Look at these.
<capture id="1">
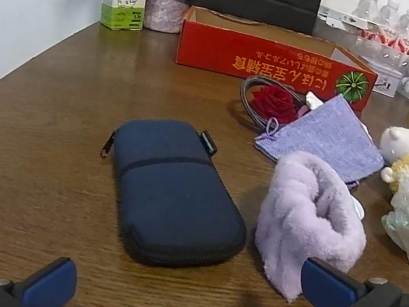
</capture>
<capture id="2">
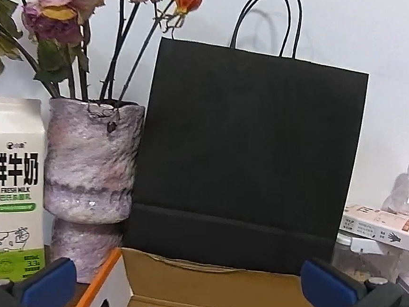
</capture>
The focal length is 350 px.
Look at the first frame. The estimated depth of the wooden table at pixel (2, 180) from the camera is 23.1 cm.
